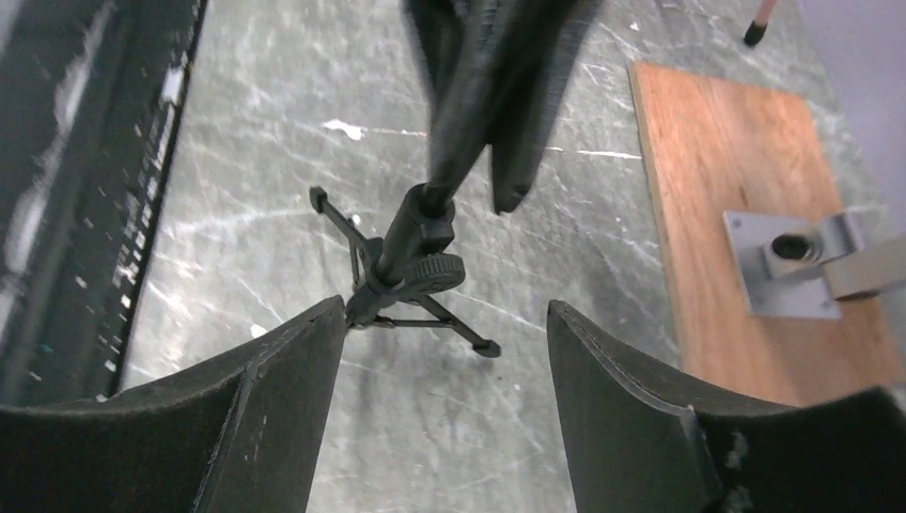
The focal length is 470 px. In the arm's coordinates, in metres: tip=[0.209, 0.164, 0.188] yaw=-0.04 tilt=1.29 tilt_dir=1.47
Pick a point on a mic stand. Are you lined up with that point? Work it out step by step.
Mic stand: at (410, 271)
Spot straight below the gripper: (394, 388)
Offset right in the image ~ -0.009 m (measured parallel to the ground, though from here the point appears right of the landing spot)
Offset up in the image ~ 0.021 m
Image right, in the arm's axes = (cos(yaw), sin(yaw)) = (cos(-0.04), sin(-0.04)) = (0.999, -0.040)
Image up, in the arm's axes = (-sin(yaw), cos(yaw)) = (0.040, 0.999)
Move = offset right * image right + offset up * image up = -0.009 * (0.999, -0.040) + 0.021 * (0.040, 0.999) = (-0.008, 0.021) m
Goal = tip + move = (0.209, 0.164) + (-0.008, 0.021) = (0.201, 0.185) m
Distance to move = sqrt((-0.008)**2 + 0.021**2) = 0.022 m
Lined up (within 0.02 m)? 0.022 >= 0.02, so no
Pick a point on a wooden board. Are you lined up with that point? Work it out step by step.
Wooden board: at (731, 144)
Spot straight below the gripper: (394, 388)
Offset right in the image ~ 0.323 m
Offset up in the image ~ 0.249 m
Image right, in the arm's axes = (cos(yaw), sin(yaw)) = (cos(-0.04), sin(-0.04)) = (0.999, -0.040)
Image up, in the arm's axes = (-sin(yaw), cos(yaw)) = (0.040, 0.999)
Move = offset right * image right + offset up * image up = 0.323 * (0.999, -0.040) + 0.249 * (0.040, 0.999) = (0.333, 0.236) m
Goal = tip + move = (0.209, 0.164) + (0.333, 0.236) = (0.542, 0.400) m
Distance to move = sqrt(0.333**2 + 0.236**2) = 0.408 m
Lined up (within 0.02 m)? 0.408 >= 0.02, so no
